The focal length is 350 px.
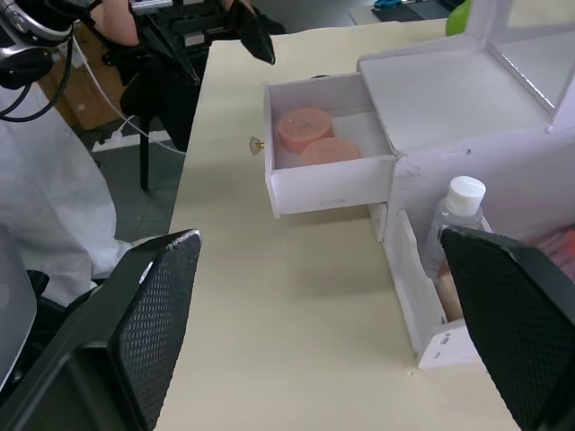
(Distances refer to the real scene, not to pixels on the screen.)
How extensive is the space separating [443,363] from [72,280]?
0.990 metres

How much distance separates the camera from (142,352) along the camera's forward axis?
0.206 feet

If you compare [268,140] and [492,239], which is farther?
[268,140]

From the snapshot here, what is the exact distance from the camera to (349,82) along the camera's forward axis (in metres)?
0.351

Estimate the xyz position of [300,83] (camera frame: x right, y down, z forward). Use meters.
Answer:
(0.011, -0.128, 0.348)

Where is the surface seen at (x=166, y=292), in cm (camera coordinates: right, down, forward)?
(-2.6, 1.7, 7.5)

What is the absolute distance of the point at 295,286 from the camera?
12.73 inches

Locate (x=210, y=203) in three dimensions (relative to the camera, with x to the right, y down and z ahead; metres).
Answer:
(-0.090, -0.010, 0.406)

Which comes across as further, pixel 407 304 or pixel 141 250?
pixel 407 304

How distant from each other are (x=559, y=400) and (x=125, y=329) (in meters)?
0.076

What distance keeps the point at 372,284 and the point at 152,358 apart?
27.4 centimetres

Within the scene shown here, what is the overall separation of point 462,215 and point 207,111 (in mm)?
418

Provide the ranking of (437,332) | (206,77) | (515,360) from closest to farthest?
(515,360) < (437,332) < (206,77)

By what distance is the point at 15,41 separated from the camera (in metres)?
0.317

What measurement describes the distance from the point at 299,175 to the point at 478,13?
241mm

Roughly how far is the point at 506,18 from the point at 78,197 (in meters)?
0.958

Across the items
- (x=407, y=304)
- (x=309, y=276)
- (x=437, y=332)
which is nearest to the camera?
(x=437, y=332)

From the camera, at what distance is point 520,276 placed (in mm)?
68

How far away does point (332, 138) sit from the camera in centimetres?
33.3

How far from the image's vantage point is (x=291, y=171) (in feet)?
0.859

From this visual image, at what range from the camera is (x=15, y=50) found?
31.7 centimetres

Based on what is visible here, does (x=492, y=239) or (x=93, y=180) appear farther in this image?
(x=93, y=180)

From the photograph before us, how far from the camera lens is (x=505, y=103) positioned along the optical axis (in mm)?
285
